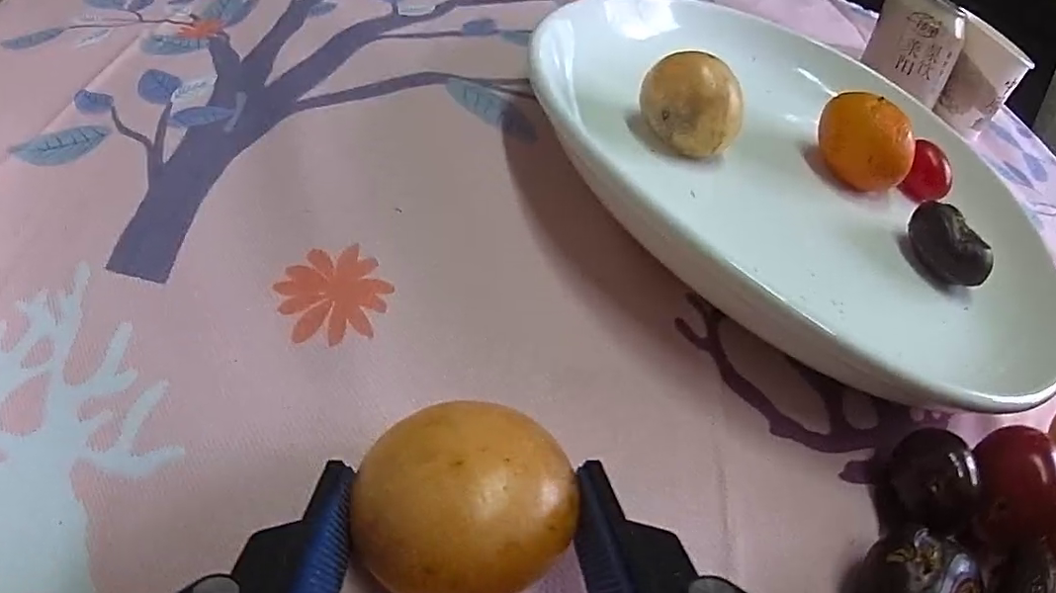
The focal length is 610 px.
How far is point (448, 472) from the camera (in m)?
0.10
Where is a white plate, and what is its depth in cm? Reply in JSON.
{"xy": [808, 264], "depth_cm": 18.6}
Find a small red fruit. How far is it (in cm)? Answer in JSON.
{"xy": [928, 179], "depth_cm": 21.9}
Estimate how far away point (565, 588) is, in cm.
11.9
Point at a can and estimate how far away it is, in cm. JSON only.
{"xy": [918, 37], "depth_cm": 28.2}
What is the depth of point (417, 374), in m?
0.15
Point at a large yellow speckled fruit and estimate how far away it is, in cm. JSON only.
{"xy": [468, 500], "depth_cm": 10.1}
